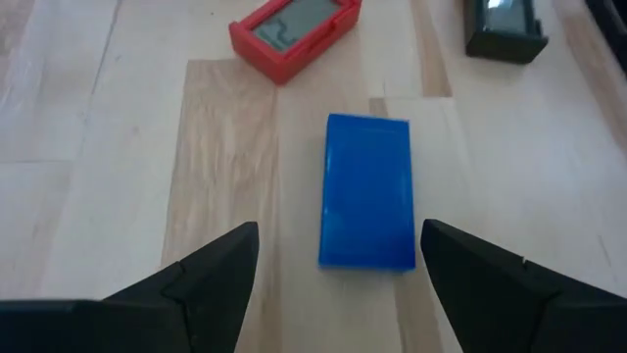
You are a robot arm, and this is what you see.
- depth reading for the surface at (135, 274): 12.5cm
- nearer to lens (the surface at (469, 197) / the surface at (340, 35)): The surface at (469, 197)
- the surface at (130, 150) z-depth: 14.7cm
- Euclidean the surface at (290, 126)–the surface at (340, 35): 6.4cm
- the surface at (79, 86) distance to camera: 16.0cm
